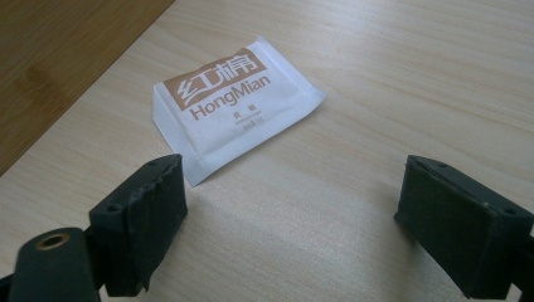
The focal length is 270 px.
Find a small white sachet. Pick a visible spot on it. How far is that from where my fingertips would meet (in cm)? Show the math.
Where the fingertips would meet: pixel (288, 167), depth: about 11.2 cm
Small white sachet: pixel (236, 103), depth: about 11.9 cm
Forward = object depth - fingertip depth = 11.9 - 11.2 = 0.7 cm
Right of the fingertips: about -2.2 cm
Down from the fingertips: about -2.7 cm
Distance = sqrt(forward^2 + right^2 + down^2) = sqrt(0.7^2 + (-2.2)^2 + (-2.7)^2) = 3.6 cm
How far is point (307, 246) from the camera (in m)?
0.10
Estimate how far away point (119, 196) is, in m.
0.06
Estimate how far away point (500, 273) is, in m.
0.06
